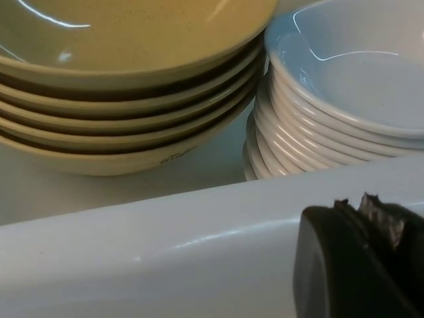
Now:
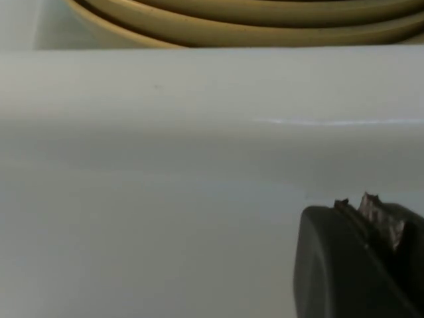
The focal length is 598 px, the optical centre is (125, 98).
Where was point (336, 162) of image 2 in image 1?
[154, 277]
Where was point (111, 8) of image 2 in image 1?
[3, 129]
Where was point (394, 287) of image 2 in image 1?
on the gripper
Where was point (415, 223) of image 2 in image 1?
on the gripper
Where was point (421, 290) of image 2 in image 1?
on the gripper
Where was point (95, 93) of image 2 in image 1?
[6, 262]
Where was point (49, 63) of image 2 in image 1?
out of view
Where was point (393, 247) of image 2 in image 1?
on the gripper
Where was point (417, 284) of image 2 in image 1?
on the gripper
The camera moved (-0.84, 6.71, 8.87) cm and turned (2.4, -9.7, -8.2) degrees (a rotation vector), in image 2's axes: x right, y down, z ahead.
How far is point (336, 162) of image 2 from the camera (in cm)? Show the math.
In image 1: (154, 277)
Lens distortion: small
With the camera's turn undone = (154, 277) rotated by (-2.4, 9.7, 8.2) degrees = (229, 318)
Parallax in y = 318 - 162 = 156 px
Pixels from centre = 318 - 98 = 220 px
Depth = (focal length × move down - pixels from centre × move ahead) / parallax = (598 × 6.71 - 220 × 8.87) / 156 = (4012.58 - 1951.4) / 156 = 2061.18 / 156 = 13.2 cm
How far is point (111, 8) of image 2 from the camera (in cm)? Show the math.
In image 1: (3, 129)
Lens distortion: small
With the camera's turn undone = (3, 129) rotated by (-2.4, 9.7, 8.2) degrees = (101, 143)
Parallax in y = 143 - 8 = 135 px
Pixels from centre = 143 - 98 = 45 px
Depth = (focal length × move down - pixels from centre × move ahead) / parallax = (598 × 6.71 - 45 × 8.87) / 135 = (4012.58 - 399.15) / 135 = 3613.43 / 135 = 26.8 cm
